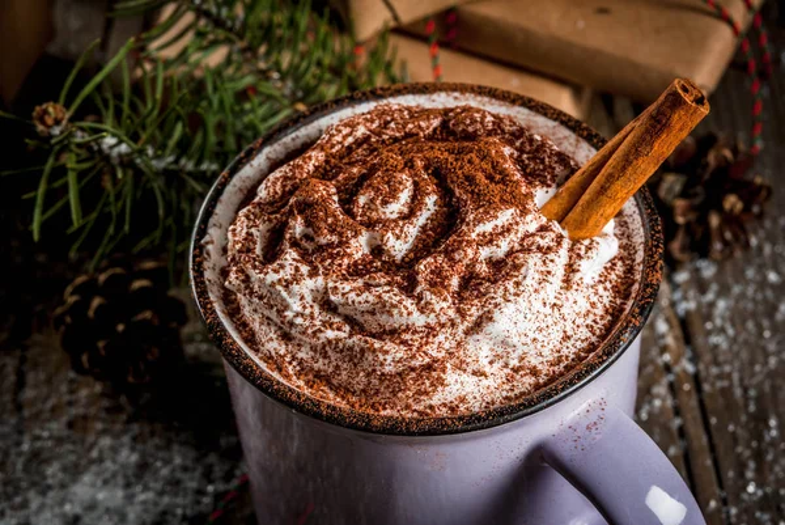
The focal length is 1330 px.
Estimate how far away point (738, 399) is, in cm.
33.7
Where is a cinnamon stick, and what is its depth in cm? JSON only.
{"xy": [627, 161], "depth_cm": 25.0}
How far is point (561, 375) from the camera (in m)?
0.24
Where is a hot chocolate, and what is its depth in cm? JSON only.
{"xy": [421, 266], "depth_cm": 24.5}
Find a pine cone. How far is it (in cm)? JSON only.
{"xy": [122, 324], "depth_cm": 33.3}
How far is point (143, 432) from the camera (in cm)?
33.4
